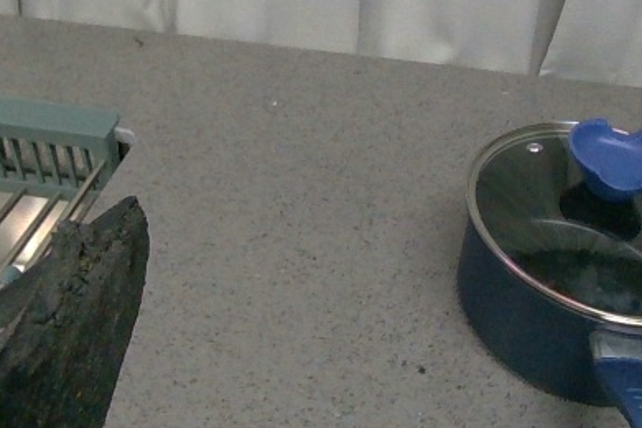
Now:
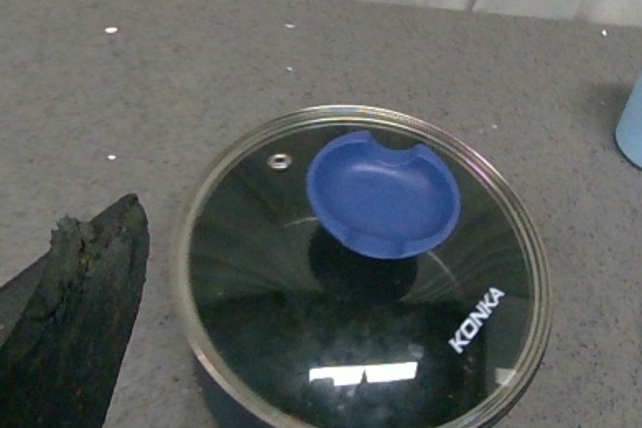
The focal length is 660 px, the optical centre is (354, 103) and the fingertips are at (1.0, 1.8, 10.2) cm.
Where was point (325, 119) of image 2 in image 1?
[561, 129]
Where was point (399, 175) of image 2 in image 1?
[631, 147]
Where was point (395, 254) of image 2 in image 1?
[635, 186]
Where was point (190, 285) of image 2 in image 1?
[479, 214]
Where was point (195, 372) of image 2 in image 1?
[462, 307]
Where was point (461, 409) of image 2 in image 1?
out of view
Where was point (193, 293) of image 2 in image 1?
[482, 219]
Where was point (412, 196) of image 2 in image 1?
out of view
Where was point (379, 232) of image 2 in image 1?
[621, 176]
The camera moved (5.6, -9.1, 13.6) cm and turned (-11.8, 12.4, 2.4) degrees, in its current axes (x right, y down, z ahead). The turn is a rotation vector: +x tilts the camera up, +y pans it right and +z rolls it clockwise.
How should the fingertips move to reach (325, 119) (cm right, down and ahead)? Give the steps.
Match in image 1: (561, 129)
Lens distortion: small
Corrected for the turn = (561, 129) rotated by (11.8, -12.4, -2.4) degrees = (411, -12)
Parallax in y = -12 - 119 = -131 px
Pixels from centre = -12 - 103 = -115 px
Depth = (focal length * move down - pixels from centre * move ahead) / parallax = (660 * (-9.1) - (-115) * 13.6) / (-131) = (-6006 - (-1564)) / (-131) = -4442 / (-131) = 33.9 cm
Right of the camera = (x - centre x) * depth / focal length = (325 - 354) * 33.9 / 660 = -1.5 cm
Down from the camera = (y - centre y) * depth / focal length = (119 - 103) * 33.9 / 660 = 0.8 cm
Offset = (right, down, depth) - fingertips = (-1.5, 0.8, 33.9) - (1.0, 1.8, 10.2) = (-2.5, -1.0, 23.7) cm
Would closing now pinch that exact spot? no
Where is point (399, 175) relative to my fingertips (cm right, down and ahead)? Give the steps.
Match in image 1: (631, 147)
Lens distortion: small
Corrected for the turn = (631, 147) rotated by (11.8, -12.4, -2.4) degrees = (475, 3)
Parallax in y = 3 - 175 = -172 px
Pixels from centre = 3 - 103 = -100 px
Depth = (focal length * move down - pixels from centre * move ahead) / parallax = (660 * (-9.1) - (-100) * 13.6) / (-172) = (-6006 - (-1360)) / (-172) = -4646 / (-172) = 27.0 cm
Right of the camera = (x - centre x) * depth / focal length = (399 - 354) * 27.0 / 660 = 1.8 cm
Down from the camera = (y - centre y) * depth / focal length = (175 - 103) * 27.0 / 660 = 2.9 cm
Offset = (right, down, depth) - fingertips = (1.8, 2.9, 27.0) - (1.0, 1.8, 10.2) = (0.8, 1.1, 16.8) cm
Would closing now pinch that exact spot? no
